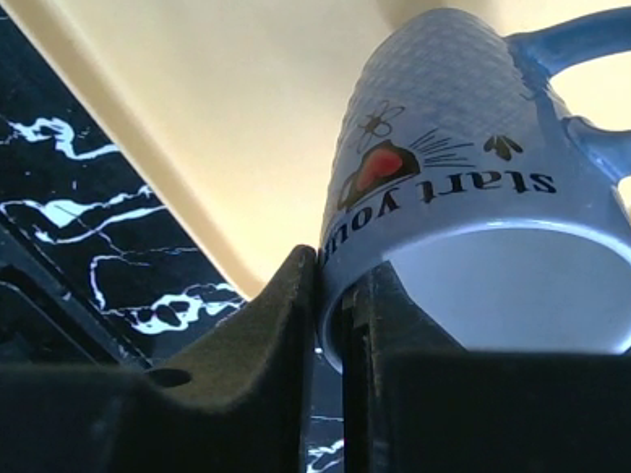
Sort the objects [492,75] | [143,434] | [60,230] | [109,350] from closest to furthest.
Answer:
[143,434]
[492,75]
[60,230]
[109,350]

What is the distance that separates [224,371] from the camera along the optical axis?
3.02 inches

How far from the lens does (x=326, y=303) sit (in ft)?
0.404

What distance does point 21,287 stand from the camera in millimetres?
325

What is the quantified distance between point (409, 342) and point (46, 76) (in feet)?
0.656

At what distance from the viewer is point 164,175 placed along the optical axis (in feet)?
0.841

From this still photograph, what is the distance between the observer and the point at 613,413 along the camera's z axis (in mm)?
32

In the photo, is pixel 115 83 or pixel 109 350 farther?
pixel 109 350

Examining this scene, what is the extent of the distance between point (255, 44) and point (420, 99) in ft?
0.314

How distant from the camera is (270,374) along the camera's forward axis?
2.92 inches

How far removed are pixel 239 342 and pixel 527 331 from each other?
0.091m

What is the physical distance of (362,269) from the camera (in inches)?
4.66

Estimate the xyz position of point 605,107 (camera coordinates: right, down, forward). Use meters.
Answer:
(0.106, -0.047, 0.221)

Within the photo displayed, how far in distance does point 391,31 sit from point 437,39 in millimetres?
52

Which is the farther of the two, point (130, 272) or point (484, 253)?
point (130, 272)

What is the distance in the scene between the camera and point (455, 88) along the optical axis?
0.455 ft

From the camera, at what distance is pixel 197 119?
9.47 inches

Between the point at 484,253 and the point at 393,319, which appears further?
the point at 484,253

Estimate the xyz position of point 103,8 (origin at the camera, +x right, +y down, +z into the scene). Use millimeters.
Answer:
(-70, -76, 212)

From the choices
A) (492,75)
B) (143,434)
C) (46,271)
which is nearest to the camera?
(143,434)

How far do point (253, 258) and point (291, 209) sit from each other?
0.035 meters

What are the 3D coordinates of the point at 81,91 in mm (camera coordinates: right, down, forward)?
(-81, -51, 225)
